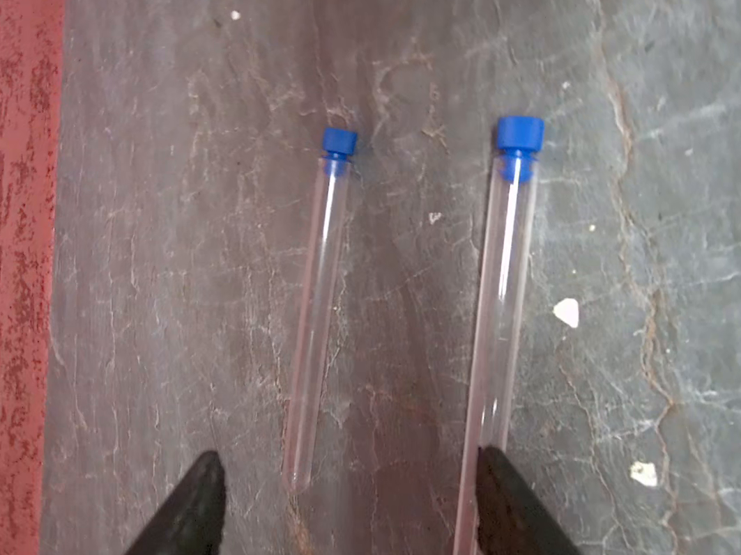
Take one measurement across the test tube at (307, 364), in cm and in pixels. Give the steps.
Physical span ≈ 17.3 cm
Edge pixels: (290, 492), (340, 128)
Apparent span = √((340 − 290)² + (492 − 128)²) = 367 px
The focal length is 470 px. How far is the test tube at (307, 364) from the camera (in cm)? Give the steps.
Distance from the camera = focal length × physical span / apparent span = 470 × 17.3 / 367 = 22.2 cm
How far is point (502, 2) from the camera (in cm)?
18.3
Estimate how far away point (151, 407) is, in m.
0.331
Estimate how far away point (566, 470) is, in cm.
15.8
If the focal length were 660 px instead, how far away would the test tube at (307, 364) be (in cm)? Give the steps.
Distance from the camera = focal length × physical span / apparent span = 660 × 17.3 / 367 = 31.1 cm
